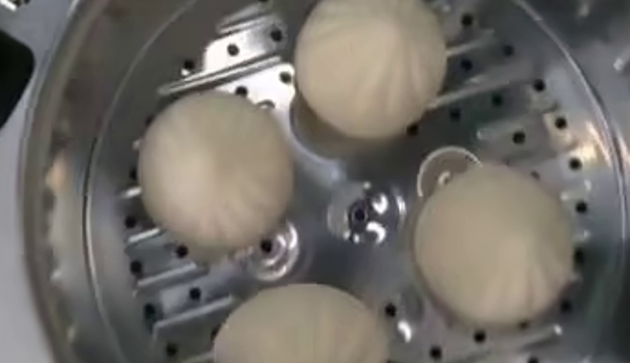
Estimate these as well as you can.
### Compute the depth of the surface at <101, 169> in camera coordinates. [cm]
Approx. 30.7 cm.

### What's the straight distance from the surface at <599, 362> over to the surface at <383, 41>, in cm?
Approx. 19.3 cm.

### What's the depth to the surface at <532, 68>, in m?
Approx. 0.338 m.

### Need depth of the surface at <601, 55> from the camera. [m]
Approx. 0.321 m.

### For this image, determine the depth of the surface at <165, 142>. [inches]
Approx. 10.9 in.

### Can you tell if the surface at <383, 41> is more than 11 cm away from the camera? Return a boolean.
True

